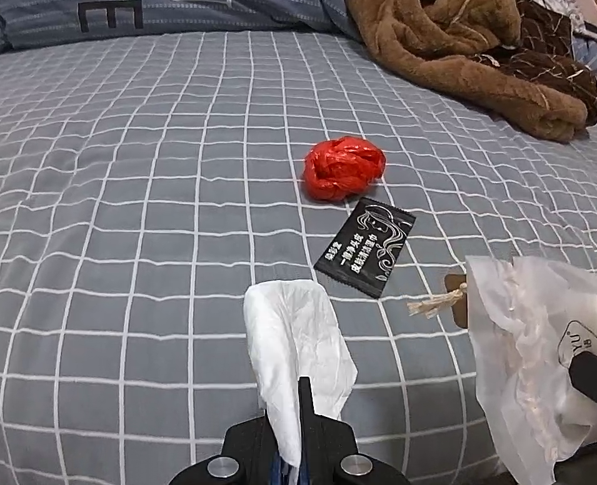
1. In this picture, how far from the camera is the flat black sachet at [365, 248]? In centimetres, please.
33.9 cm
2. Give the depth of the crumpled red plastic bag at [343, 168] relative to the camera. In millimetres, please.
358 mm
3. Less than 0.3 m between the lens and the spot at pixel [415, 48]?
nope
